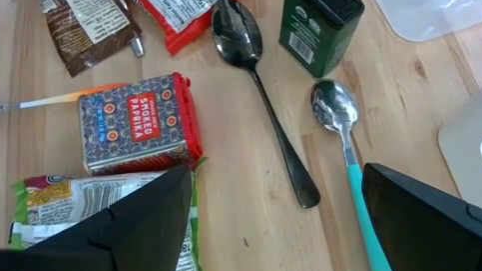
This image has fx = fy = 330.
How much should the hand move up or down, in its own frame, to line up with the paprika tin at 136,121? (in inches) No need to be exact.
It's 1in down in the gripper's frame.

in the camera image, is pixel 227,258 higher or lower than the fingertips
In the camera image, pixel 227,258 appears lower than the fingertips.

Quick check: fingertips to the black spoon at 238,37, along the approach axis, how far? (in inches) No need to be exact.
Roughly 8in.

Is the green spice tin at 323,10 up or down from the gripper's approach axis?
Go up.

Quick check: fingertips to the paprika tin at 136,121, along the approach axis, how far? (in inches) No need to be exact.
Roughly 5in.

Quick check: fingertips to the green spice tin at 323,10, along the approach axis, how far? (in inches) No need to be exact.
Roughly 6in.

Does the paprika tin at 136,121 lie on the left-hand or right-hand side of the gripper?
Left, no doubt.

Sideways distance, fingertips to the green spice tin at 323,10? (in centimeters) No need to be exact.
Estimate: 4cm right.

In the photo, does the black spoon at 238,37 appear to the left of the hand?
Yes.

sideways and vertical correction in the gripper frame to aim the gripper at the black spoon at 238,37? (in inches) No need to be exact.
The gripper should go 1in left and 1in up.

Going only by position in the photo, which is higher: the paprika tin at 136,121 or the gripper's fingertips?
In the photo, the paprika tin at 136,121 appears higher than the gripper's fingertips.

